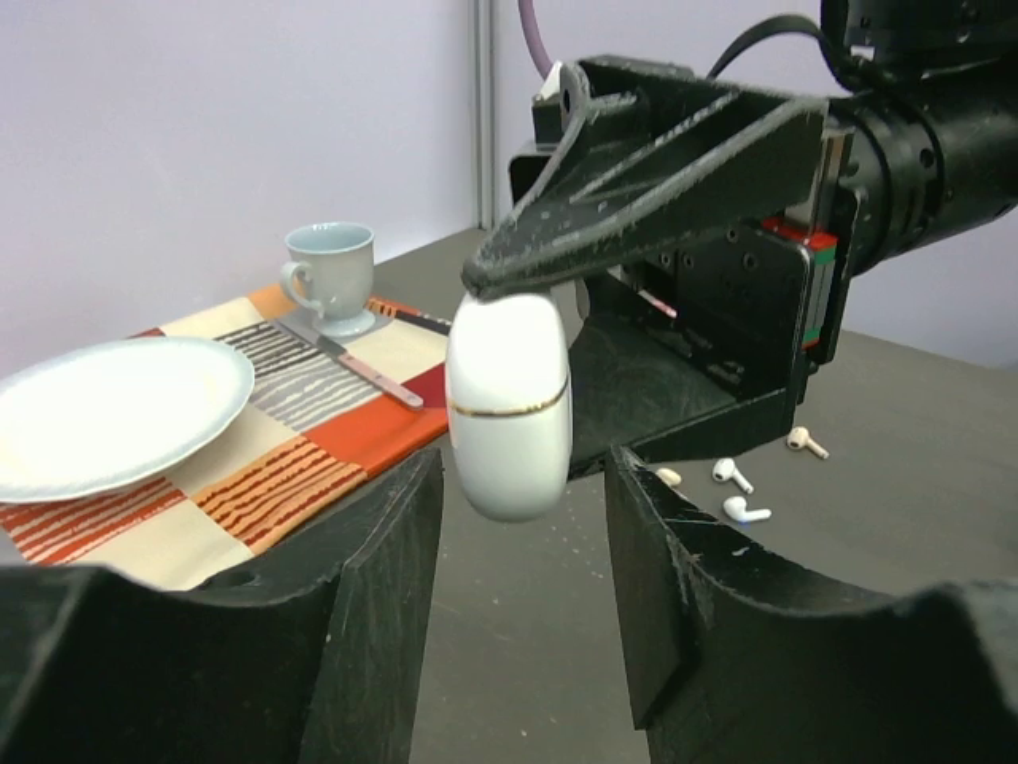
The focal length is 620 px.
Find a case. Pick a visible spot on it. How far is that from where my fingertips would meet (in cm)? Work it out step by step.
Where the fingertips would meet: at (521, 463), depth: about 14.9 cm
Case: at (509, 405), depth: about 10.7 cm
Forward = object depth - fingertip depth = 10.7 - 14.9 = -4.2 cm
Right of the fingertips: about -0.2 cm
Down from the fingertips: about -1.5 cm
Straight-line distance = sqrt(forward^2 + right^2 + down^2) = sqrt((-4.2)^2 + (-0.2)^2 + (-1.5)^2) = 4.5 cm
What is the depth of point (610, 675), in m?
0.325
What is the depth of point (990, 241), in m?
0.599
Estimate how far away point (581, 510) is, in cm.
42.8
